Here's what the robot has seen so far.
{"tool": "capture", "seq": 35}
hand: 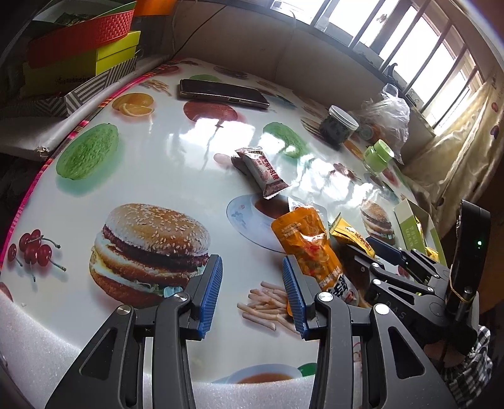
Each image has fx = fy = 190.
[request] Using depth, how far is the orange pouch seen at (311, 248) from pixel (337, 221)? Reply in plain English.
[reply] About 66 mm apart.
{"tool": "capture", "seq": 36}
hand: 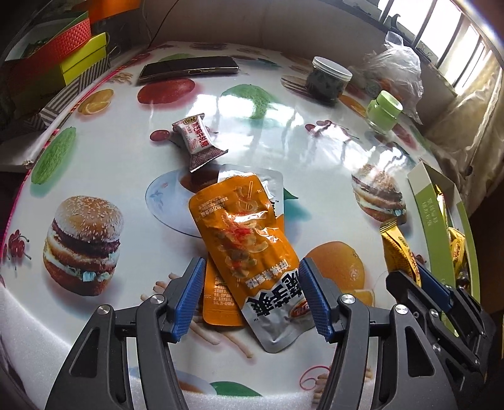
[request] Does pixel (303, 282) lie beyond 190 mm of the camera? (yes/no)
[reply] no
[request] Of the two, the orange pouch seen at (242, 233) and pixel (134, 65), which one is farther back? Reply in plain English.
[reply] That's pixel (134, 65).
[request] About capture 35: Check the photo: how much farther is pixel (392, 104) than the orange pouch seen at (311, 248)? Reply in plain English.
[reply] 215 mm.
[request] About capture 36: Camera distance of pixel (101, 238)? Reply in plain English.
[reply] Maybe 117 mm.
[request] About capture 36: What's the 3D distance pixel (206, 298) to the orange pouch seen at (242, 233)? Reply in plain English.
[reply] approx 47 mm
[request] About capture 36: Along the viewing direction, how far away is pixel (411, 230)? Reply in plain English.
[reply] Estimated at 174 mm.
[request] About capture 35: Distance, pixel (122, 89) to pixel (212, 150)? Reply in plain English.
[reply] It's about 225 mm.
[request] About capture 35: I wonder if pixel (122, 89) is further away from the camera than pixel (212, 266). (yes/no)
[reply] yes
